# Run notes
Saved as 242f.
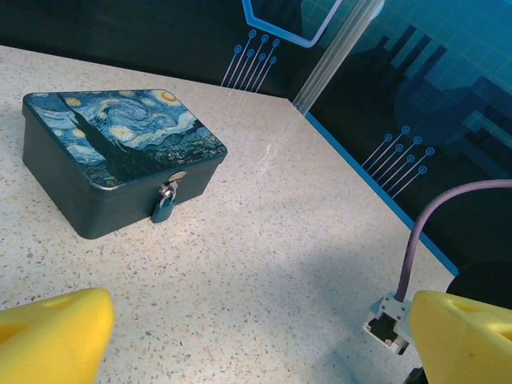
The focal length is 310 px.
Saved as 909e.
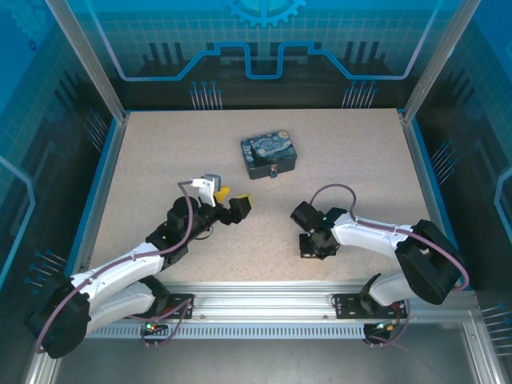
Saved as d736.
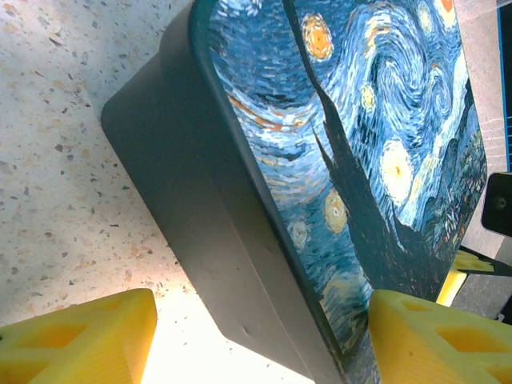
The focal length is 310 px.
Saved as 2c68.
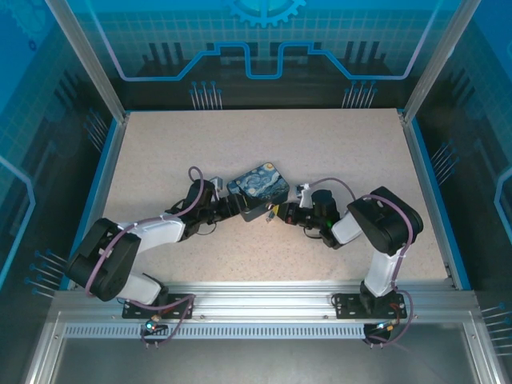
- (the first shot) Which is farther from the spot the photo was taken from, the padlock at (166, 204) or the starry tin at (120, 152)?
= padlock
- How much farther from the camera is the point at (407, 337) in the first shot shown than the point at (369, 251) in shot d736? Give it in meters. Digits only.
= 0.157
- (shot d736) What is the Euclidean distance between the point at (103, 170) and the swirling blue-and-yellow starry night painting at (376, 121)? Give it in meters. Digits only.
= 0.099
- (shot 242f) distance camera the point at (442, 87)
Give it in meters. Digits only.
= 0.655
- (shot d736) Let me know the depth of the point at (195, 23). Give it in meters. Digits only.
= 0.060
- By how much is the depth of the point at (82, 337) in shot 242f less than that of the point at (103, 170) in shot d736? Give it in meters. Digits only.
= 0.038
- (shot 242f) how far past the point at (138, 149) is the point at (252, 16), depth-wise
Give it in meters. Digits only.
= 0.325
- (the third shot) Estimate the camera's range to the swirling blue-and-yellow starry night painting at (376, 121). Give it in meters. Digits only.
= 0.102
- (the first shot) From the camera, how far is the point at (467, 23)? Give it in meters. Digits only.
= 0.614
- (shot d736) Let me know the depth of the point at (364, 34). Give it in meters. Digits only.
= 0.099
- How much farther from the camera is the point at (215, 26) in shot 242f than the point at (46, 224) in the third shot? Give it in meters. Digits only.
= 0.496
